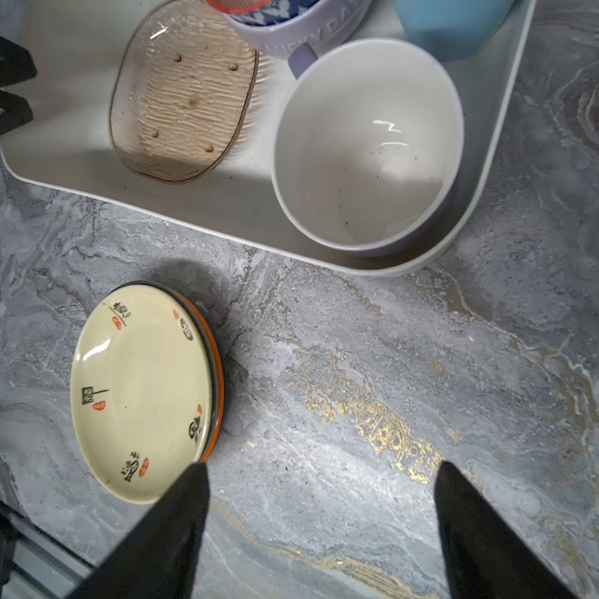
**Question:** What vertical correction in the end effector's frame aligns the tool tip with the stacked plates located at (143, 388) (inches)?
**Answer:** It's 4.4in down.

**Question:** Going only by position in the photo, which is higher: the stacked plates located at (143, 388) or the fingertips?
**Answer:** In the photo, the stacked plates located at (143, 388) appears higher than the fingertips.

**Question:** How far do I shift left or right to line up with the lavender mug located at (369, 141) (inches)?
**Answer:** About 1.4in right, I think.

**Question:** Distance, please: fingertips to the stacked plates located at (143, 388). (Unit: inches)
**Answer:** 9.7in.

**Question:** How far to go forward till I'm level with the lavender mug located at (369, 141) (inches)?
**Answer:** That'd be 6.8in.

